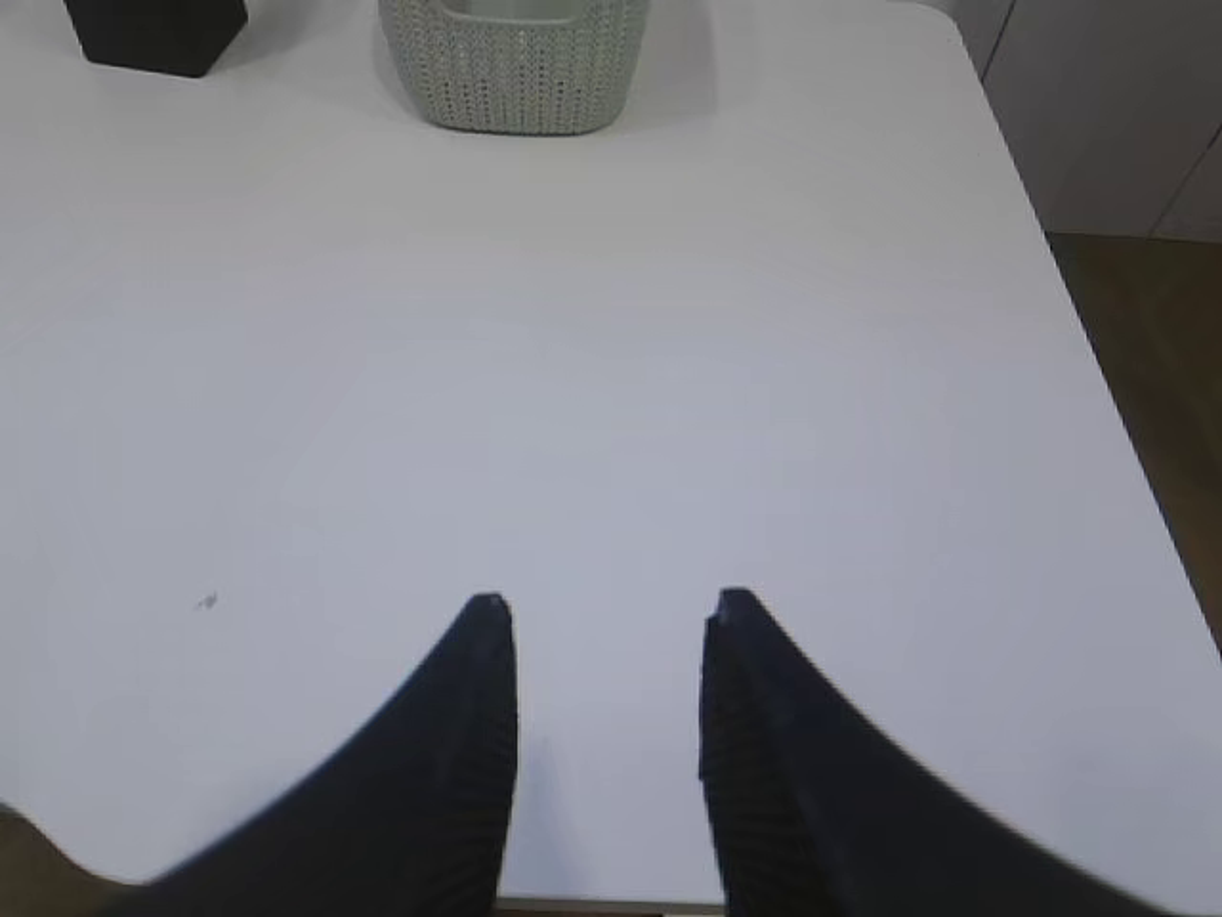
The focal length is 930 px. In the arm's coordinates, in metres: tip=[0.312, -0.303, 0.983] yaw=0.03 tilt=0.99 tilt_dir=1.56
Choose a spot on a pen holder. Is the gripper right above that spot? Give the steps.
Pen holder: pixel (485, 65)
Spot straight below the gripper: (554, 861)
Offset right in the image ≈ -0.043 m
Offset up in the image ≈ 0.385 m
Image right, in the arm's axes = (cos(yaw), sin(yaw)) = (cos(0.03), sin(0.03)) = (1.000, 0.030)
Image up, in the arm's axes = (-sin(yaw), cos(yaw)) = (-0.030, 1.000)
Move = offset right · image right + offset up · image up = -0.043 · (1.000, 0.030) + 0.385 · (-0.030, 1.000) = (-0.055, 0.384) m
Target = tip + move = (0.312, -0.303) + (-0.055, 0.384) = (0.257, 0.081) m
Distance to move = √((-0.055)² + 0.384²) = 0.388 m
Lined up (within 0.02 m)? 0.388 ≥ 0.02, so no
